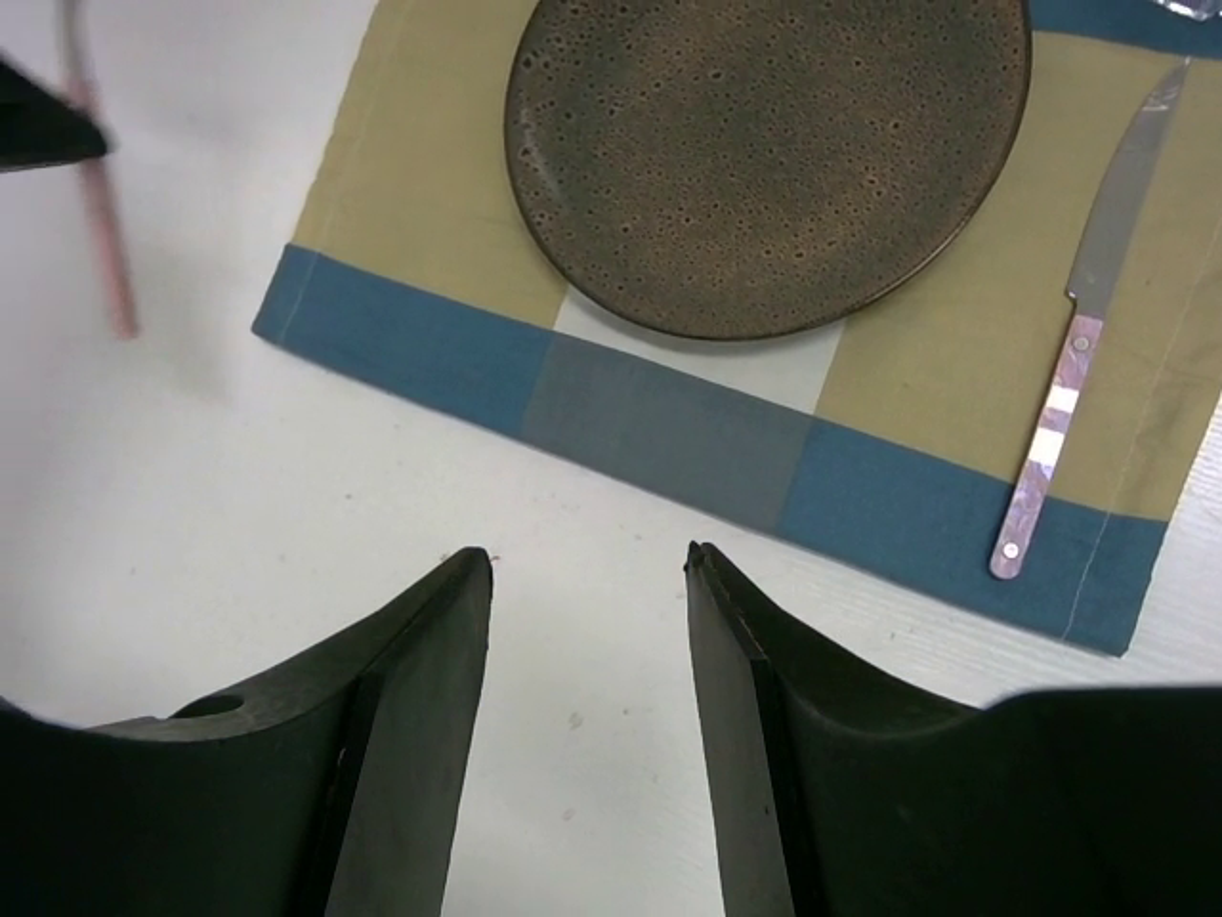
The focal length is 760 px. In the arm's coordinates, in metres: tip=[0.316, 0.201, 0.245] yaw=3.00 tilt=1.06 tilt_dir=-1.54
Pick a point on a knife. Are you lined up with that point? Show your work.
Knife: pixel (1079, 344)
Where the gripper would land if it went straight down: (744, 573)
Offset right in the image ≈ 0.146 m
Offset up in the image ≈ 0.093 m
Image right, in the arm's axes = (cos(yaw), sin(yaw)) = (cos(3.00), sin(3.00)) = (-0.990, 0.141)
Image up, in the arm's axes = (-sin(yaw), cos(yaw)) = (-0.141, -0.990)
Move = offset right × image right + offset up × image up = 0.146 × (-0.990, 0.141) + 0.093 × (-0.141, -0.990) = (-0.158, -0.071) m
Target = tip + move = (0.316, 0.201) + (-0.158, -0.071) = (0.158, 0.130) m
Distance to move = √((-0.158)² + (-0.071)²) = 0.173 m
Lined up (within 0.02 m)? 0.173 ≥ 0.02, so no
